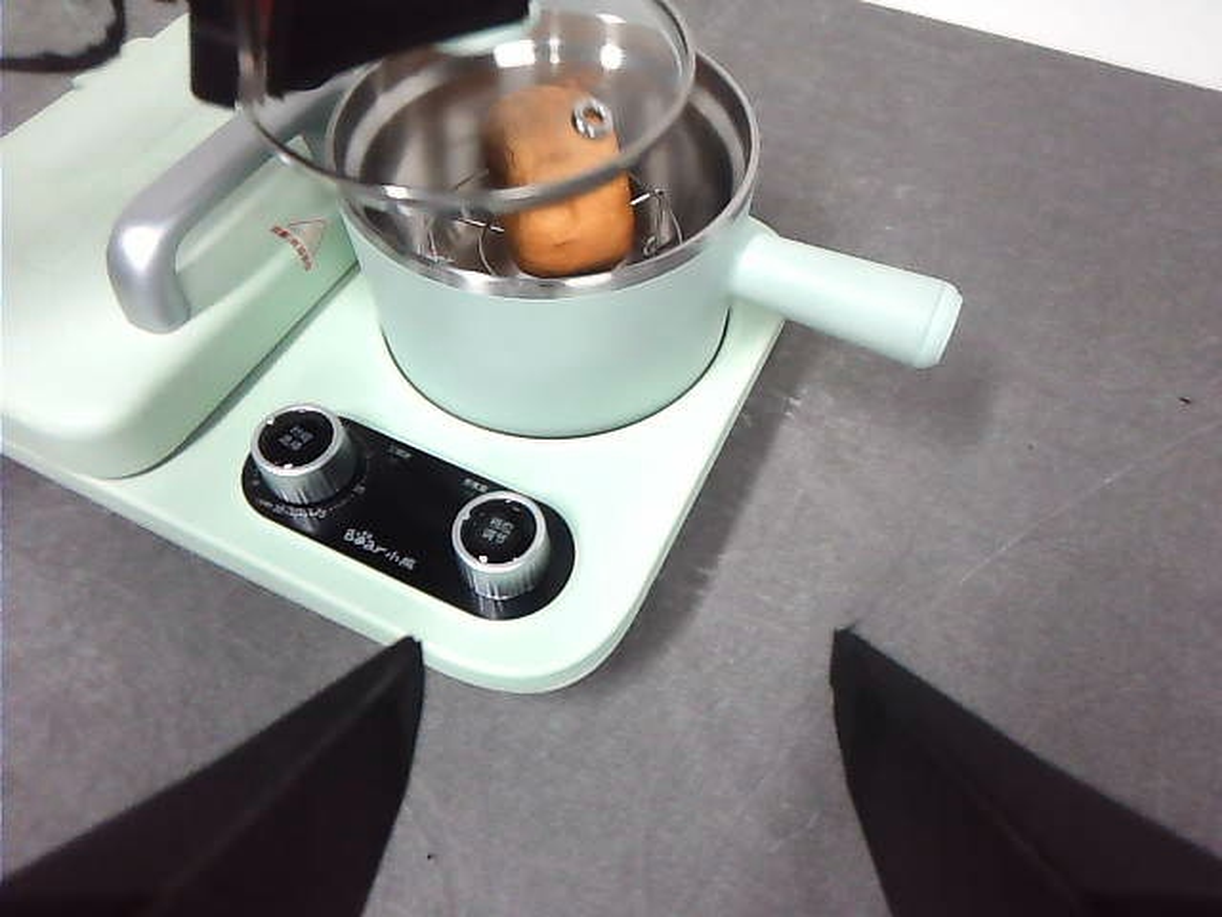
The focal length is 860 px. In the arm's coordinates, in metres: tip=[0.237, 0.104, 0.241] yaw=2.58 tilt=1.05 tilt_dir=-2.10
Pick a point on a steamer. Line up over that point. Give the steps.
Steamer: at (575, 344)
Where the gripper would land: below the image
Offset right in the image ≈ -0.023 m
Offset up in the image ≈ 0.165 m
Image right, in the arm's axes = (cos(yaw), sin(yaw)) = (cos(2.58), sin(2.58)) = (-0.846, 0.533)
Image up, in the arm's axes = (-sin(yaw), cos(yaw)) = (-0.533, -0.846)
Move = offset right * image right + offset up * image up = -0.023 * (-0.846, 0.533) + 0.165 * (-0.533, -0.846) = (-0.068, -0.152) m
Goal = tip + move = (0.237, 0.104) + (-0.068, -0.152) = (0.169, -0.048) m
Distance to move = sqrt((-0.068)^2 + (-0.152)^2) = 0.167 m
Lined up to begin with (within 0.02 m)? 0.167 >= 0.02, so no
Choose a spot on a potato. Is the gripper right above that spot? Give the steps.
Potato: at (573, 234)
Where the gripper would land: below the image
Offset right in the image ≈ -0.025 m
Offset up in the image ≈ 0.207 m
Image right, in the arm's axes = (cos(yaw), sin(yaw)) = (cos(2.58), sin(2.58)) = (-0.846, 0.533)
Image up, in the arm's axes = (-sin(yaw), cos(yaw)) = (-0.533, -0.846)
Move = offset right * image right + offset up * image up = -0.025 * (-0.846, 0.533) + 0.207 * (-0.533, -0.846) = (-0.089, -0.188) m
Goal = tip + move = (0.237, 0.104) + (-0.089, -0.188) = (0.148, -0.084) m
Distance to move = sqrt((-0.089)^2 + (-0.188)^2) = 0.208 m
Lined up (within 0.02 m)? 0.208 >= 0.02, so no
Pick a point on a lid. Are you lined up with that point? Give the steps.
Lid: at (480, 98)
Where the gripper would land: below the image
Offset right in the image ≈ -0.066 m
Offset up in the image ≈ 0.279 m
Image right, in the arm's axes = (cos(yaw), sin(yaw)) = (cos(2.58), sin(2.58)) = (-0.846, 0.533)
Image up, in the arm's axes = (-sin(yaw), cos(yaw)) = (-0.533, -0.846)
Move = offset right * image right + offset up * image up = -0.066 * (-0.846, 0.533) + 0.279 * (-0.533, -0.846) = (-0.093, -0.271) m
Goal = tip + move = (0.237, 0.104) + (-0.093, -0.271) = (0.144, -0.167) m
Distance to move = sqrt((-0.093)^2 + (-0.271)^2) = 0.287 m
Lined up (within 0.02 m)? 0.287 >= 0.02, so no
